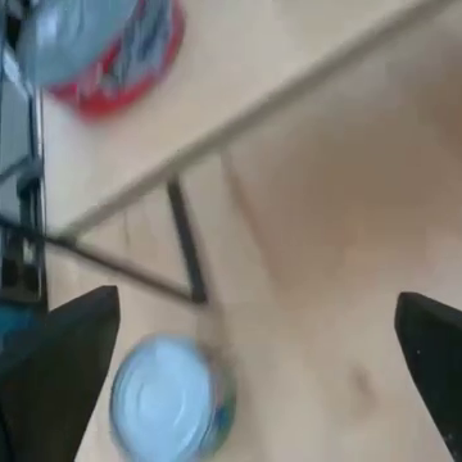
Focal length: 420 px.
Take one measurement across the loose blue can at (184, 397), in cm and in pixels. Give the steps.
Actual size: about 8.8 cm
Opposite edges: (111, 397), (235, 397)
Apparent size = 235 - 111 = 124 px
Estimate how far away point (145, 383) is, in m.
0.282
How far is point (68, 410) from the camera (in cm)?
7.9
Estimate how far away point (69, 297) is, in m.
0.402
